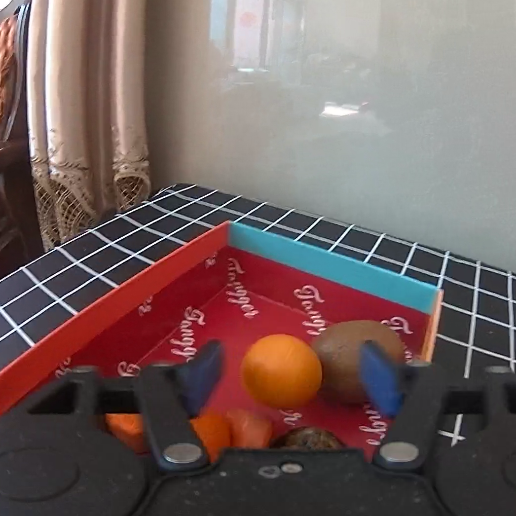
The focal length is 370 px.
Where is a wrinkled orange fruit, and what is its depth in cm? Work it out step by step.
Position in the image: (280, 367)
Opposite edges: (240, 371), (321, 371)
Span in the image = 321 − 240 = 81 px
Real span ≈ 3.5 cm
Depth = focal length × real span / span in the image = 370 × 3.5 / 81 = 16.0 cm
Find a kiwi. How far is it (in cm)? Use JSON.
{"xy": [338, 347], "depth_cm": 19.3}
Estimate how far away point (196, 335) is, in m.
0.245
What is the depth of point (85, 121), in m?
0.459
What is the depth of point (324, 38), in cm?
38.6
